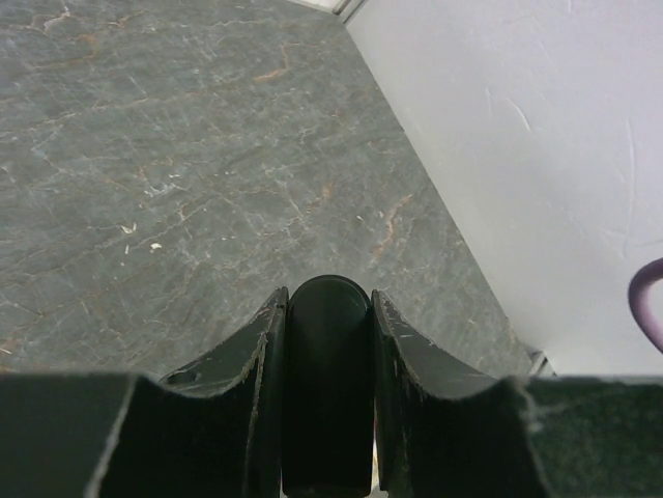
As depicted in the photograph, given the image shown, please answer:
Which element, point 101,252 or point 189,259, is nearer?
point 101,252

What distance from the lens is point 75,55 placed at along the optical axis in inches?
14.30

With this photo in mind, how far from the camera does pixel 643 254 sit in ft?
1.90

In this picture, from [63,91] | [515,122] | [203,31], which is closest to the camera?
[63,91]

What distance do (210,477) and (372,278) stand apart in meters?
0.45

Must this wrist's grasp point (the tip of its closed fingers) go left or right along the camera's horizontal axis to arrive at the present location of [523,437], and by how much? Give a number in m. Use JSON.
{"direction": "right", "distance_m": 0.018}

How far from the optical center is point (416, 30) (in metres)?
0.70

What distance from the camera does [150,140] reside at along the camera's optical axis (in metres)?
0.38

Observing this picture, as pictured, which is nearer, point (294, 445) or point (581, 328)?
point (294, 445)

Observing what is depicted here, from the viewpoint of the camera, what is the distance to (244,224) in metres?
0.41

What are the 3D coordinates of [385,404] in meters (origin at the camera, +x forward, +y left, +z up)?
(0.097, -0.012, -0.037)

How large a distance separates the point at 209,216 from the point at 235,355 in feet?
1.04

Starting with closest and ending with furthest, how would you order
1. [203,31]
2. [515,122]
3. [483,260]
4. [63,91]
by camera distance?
[63,91] < [203,31] < [515,122] < [483,260]

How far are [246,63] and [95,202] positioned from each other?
288 millimetres

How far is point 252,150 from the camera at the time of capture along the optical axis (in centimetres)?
45.8

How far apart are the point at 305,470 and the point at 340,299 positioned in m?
0.05

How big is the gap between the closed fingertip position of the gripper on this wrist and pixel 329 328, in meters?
0.03

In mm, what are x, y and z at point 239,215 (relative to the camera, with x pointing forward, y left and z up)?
(409, 99, 35)

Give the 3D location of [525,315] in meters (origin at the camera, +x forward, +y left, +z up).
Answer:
(0.703, -0.327, -0.114)

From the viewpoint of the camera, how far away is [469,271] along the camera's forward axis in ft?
2.18

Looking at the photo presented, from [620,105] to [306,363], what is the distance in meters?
0.64

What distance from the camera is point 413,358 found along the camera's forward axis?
88 mm

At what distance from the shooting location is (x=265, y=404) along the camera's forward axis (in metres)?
0.08

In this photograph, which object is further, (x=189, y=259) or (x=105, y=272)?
(x=189, y=259)

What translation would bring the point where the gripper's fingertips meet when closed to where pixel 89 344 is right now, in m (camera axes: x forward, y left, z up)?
(0.130, 0.170, -0.046)

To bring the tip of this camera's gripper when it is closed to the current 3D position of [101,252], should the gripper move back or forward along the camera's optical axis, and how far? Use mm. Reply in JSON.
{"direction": "forward", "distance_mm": 160}

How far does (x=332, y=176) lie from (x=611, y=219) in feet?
1.37
